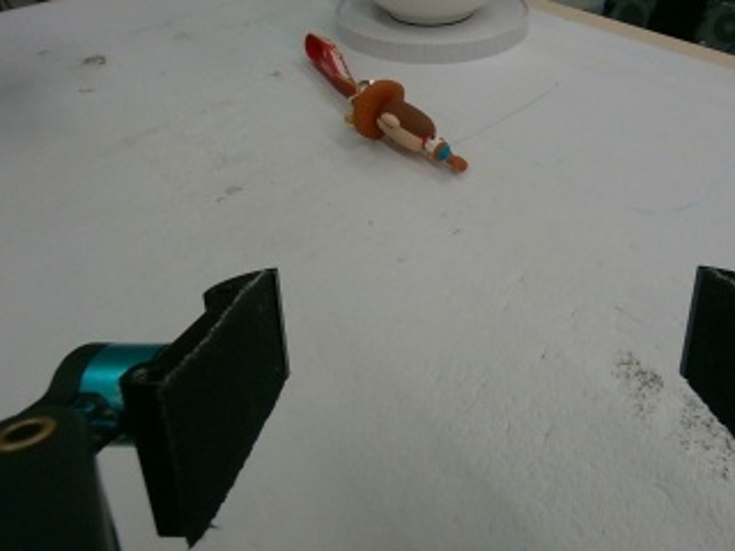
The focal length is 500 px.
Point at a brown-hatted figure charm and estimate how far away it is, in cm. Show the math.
Location: (382, 115)
Edges: (358, 130), (400, 88)
Size in pixels = sqrt((400 - 358)^2 + (130 - 88)^2) = 59 px
True size ≈ 3.4 cm
Distance = focal length * true size / size in pixels = 500 * 3.4 / 59 = 28.8 cm
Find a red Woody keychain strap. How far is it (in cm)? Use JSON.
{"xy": [322, 49], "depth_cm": 36.3}
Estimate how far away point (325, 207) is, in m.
0.259
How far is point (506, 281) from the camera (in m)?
0.220
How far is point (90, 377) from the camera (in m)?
0.070
